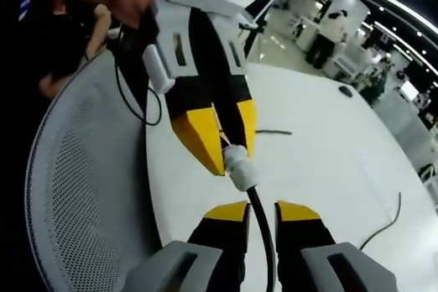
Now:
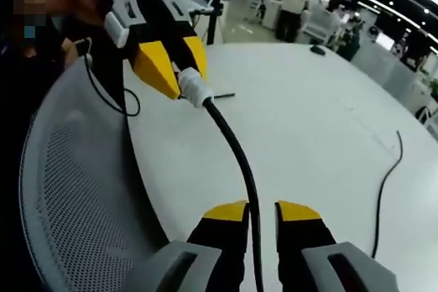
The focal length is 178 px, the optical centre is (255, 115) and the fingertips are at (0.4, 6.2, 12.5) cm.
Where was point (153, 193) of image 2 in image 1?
[157, 207]
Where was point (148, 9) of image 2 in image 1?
[201, 52]
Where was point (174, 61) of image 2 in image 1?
[223, 132]
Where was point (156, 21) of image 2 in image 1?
[209, 72]
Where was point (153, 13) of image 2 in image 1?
[207, 60]
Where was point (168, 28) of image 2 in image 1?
[221, 83]
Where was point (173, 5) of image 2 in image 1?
[230, 47]
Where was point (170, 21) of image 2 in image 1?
[226, 75]
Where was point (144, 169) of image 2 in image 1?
[154, 182]
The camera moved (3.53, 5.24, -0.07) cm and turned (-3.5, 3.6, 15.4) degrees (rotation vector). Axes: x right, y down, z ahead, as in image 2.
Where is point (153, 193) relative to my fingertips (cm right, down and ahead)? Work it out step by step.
Same point in image 1: (157, 207)
Lens distortion: too large to triangulate
Estimated depth ≈ 21.6 cm
Right of the camera ≈ -15.3 cm
Down from the camera ≈ 11.6 cm
Offset = (right, down, depth) - fingertips = (-15.3, 11.6, 21.6) - (0.4, 6.2, 12.5) = (-15.7, 5.4, 9.1) cm
Between the fingers? no
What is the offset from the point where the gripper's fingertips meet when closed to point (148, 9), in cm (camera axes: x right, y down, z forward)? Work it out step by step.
Same point in image 1: (201, 52)
Lens distortion: too large to triangulate
Estimated depth ≈ 13.2 cm
Right of the camera ≈ -10.9 cm
Down from the camera ≈ -10.8 cm
Offset = (right, down, depth) - fingertips = (-10.9, -10.8, 13.2) - (0.4, 6.2, 12.5) = (-11.3, -17.0, 0.7) cm
Between the fingers? no
